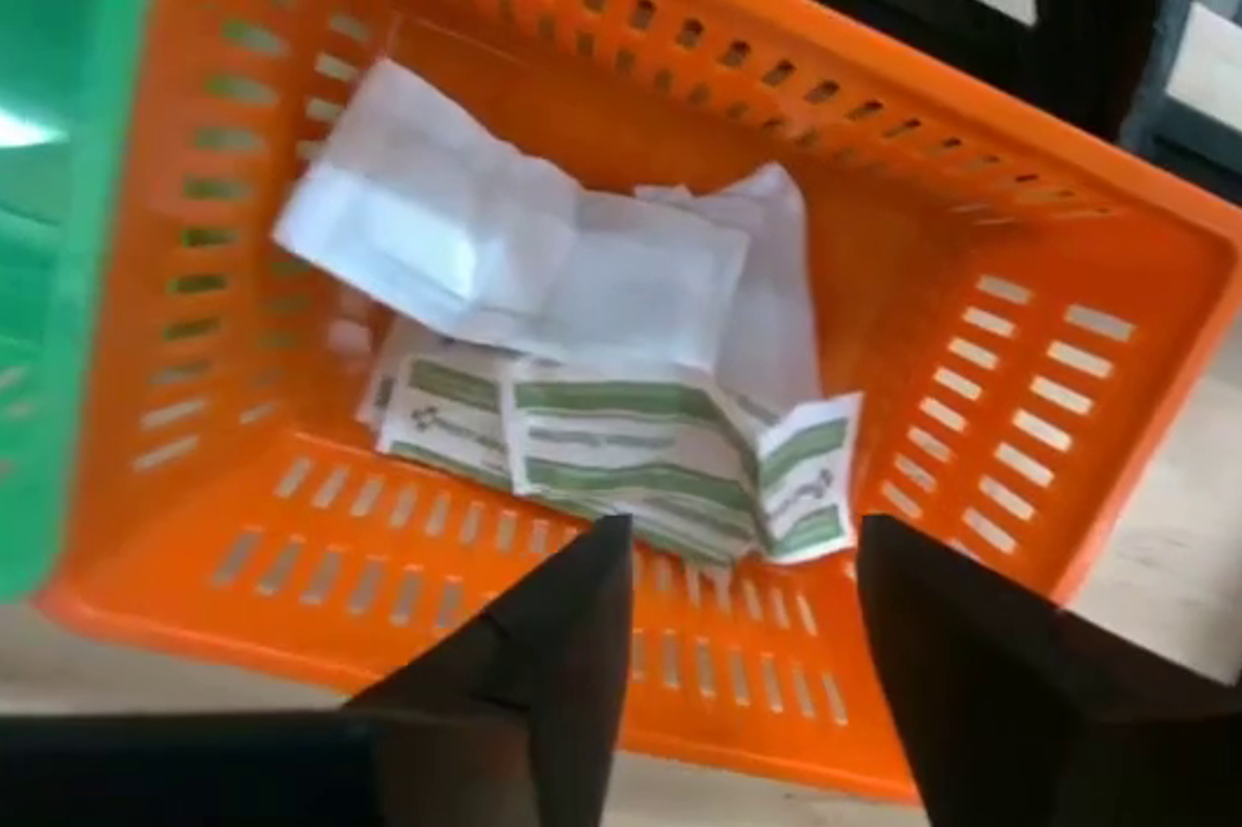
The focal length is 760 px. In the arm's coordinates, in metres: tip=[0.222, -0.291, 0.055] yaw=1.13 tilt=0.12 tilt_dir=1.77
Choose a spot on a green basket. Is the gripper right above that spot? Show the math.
Green basket: pixel (26, 50)
Where the gripper would land: (712, 432)
Error right in the image ≈ -0.120 m
Error up in the image ≈ 0.071 m
Image right, in the arm's axes = (cos(yaw), sin(yaw)) = (cos(1.13), sin(1.13)) = (0.427, 0.904)
Image up, in the arm's axes = (-sin(yaw), cos(yaw)) = (-0.904, 0.427)
Move = error right × image right + error up × image up = -0.120 × (0.427, 0.904) + 0.071 × (-0.904, 0.427) = (-0.115, -0.078) m
Target = tip + move = (0.222, -0.291) + (-0.115, -0.078) = (0.107, -0.369) m
Distance to move = √((-0.115)² + (-0.078)²) = 0.139 m
Lined up (within 0.02 m)? 0.139 ≥ 0.02, so no
